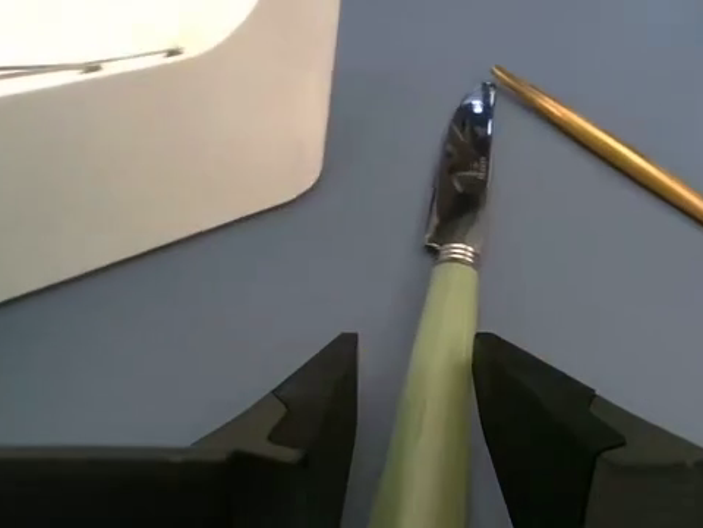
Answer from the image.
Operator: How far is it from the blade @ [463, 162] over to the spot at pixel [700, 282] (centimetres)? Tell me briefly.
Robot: ~9 cm
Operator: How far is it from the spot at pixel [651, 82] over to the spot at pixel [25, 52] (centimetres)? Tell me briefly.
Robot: ~29 cm
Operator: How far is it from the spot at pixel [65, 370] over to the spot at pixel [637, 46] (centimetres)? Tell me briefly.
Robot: ~32 cm
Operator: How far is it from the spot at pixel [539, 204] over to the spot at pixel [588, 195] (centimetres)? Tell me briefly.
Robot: ~2 cm
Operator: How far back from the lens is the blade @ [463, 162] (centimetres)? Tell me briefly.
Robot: Around 17 cm.
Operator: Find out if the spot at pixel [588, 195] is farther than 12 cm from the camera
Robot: Yes.
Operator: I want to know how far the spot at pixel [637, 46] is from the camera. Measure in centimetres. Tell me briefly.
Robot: The spot at pixel [637, 46] sits about 26 cm away.
